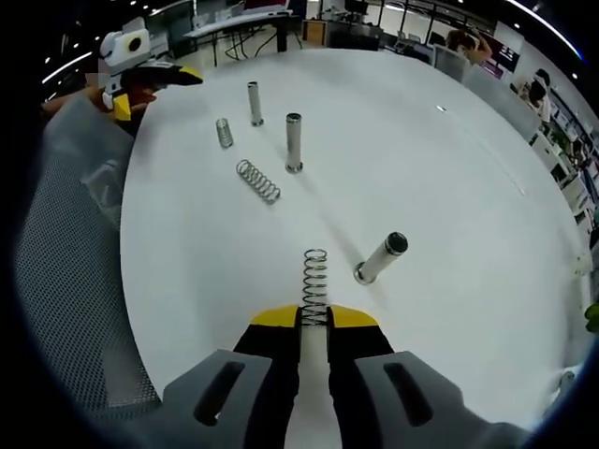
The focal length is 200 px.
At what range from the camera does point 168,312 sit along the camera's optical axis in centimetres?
11.2

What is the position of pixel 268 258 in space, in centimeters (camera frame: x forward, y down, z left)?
(13.8, 2.7, 2.8)

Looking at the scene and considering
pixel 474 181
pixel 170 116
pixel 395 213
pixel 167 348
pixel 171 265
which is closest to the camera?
pixel 167 348

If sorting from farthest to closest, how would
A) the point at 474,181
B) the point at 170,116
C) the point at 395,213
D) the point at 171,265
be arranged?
the point at 170,116 → the point at 474,181 → the point at 395,213 → the point at 171,265

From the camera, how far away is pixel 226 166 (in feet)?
0.61

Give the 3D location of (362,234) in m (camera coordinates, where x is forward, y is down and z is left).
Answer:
(0.150, 0.011, -0.043)

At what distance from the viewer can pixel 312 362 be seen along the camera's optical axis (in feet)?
0.34

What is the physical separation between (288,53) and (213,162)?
54.4 cm

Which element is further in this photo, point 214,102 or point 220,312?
point 214,102

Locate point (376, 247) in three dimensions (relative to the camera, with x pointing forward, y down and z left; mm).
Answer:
(144, 21, -53)

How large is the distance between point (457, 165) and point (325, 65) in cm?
40.1

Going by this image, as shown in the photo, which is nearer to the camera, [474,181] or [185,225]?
[185,225]

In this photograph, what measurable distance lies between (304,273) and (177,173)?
0.17m

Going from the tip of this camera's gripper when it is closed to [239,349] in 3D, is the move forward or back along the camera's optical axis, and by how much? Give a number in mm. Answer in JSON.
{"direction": "back", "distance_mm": 64}

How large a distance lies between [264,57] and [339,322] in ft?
2.18

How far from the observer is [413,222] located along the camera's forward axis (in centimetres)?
15.7

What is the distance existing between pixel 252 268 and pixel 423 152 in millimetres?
236

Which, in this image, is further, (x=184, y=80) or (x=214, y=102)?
(x=214, y=102)

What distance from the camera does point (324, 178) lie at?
0.18 metres

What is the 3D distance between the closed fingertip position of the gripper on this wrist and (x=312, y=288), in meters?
0.02

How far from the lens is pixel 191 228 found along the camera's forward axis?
149 millimetres

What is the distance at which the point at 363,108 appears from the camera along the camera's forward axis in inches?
10.12

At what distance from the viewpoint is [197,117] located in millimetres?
246

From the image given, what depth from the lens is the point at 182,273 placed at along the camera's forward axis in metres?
0.13

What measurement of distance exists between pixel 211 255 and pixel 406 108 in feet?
1.18

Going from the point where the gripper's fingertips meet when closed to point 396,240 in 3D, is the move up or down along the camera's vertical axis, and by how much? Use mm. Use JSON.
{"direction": "up", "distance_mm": 52}

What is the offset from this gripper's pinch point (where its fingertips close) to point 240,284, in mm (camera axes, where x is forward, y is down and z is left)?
(2, -17, 51)
